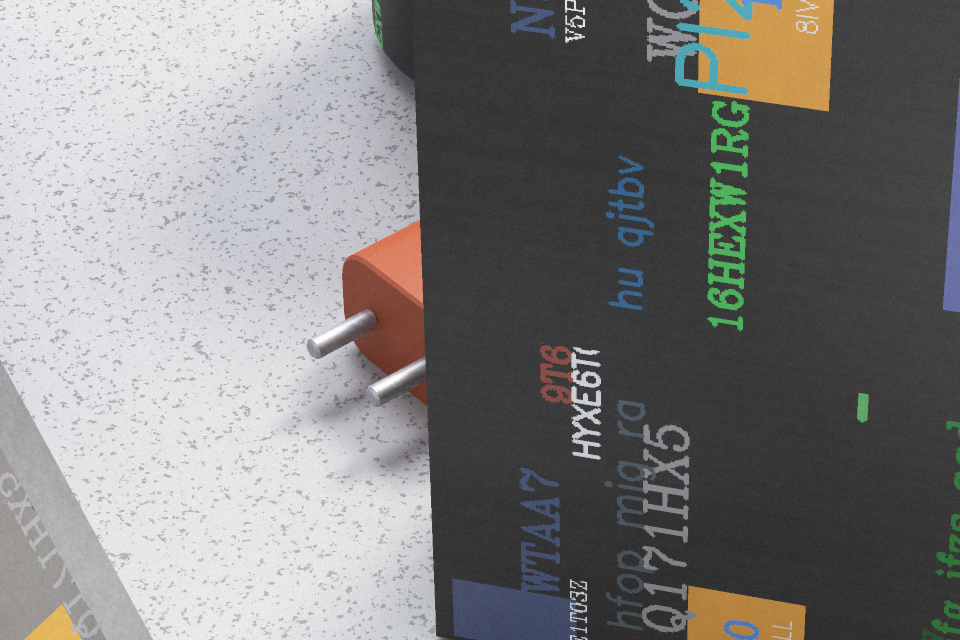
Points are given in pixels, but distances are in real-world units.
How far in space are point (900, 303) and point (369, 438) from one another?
0.156m

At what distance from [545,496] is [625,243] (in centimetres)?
6.2

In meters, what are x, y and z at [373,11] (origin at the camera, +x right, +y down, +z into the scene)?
(-0.024, -0.068, 0.844)

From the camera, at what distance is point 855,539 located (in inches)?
26.01

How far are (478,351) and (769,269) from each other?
0.058 metres

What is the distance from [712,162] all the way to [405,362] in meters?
0.150

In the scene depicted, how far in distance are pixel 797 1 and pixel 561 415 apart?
3.99 inches

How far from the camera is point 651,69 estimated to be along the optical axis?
60.9 cm

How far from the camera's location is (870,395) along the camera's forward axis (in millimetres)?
639

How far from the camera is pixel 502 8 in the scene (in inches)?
23.99

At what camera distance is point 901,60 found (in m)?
0.595

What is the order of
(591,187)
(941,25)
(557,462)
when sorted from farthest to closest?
(557,462) > (591,187) > (941,25)

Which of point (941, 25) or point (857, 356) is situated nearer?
point (941, 25)

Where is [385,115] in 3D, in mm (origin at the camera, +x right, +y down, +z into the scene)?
(-21, -45, 831)

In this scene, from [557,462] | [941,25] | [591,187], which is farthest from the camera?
[557,462]

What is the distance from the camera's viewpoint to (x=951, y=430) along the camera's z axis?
0.639 meters

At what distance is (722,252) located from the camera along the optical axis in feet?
2.062

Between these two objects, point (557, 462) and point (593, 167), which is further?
point (557, 462)

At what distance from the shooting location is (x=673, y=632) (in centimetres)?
68.7

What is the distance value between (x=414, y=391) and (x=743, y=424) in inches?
4.73

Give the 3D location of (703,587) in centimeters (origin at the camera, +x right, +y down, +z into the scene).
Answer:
(4.0, 4.8, 67.8)

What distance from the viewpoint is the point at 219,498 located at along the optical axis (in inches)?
28.98
